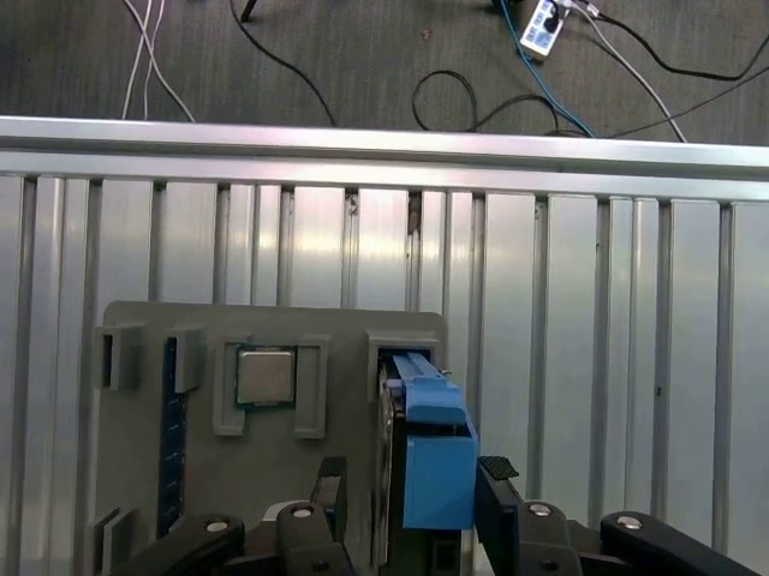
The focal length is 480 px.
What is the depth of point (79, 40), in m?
1.152
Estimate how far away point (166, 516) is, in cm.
26.5
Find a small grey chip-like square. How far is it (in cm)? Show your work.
Location: (266, 371)
Edge pixels: (237, 377), (293, 377)
Apparent size = 293 − 237 = 56 px
True size ≈ 3.2 cm
Distance from the camera = focal length × true size ÷ apparent size = 480 × 3.2 ÷ 56 = 27.4 cm
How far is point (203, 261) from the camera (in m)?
0.297
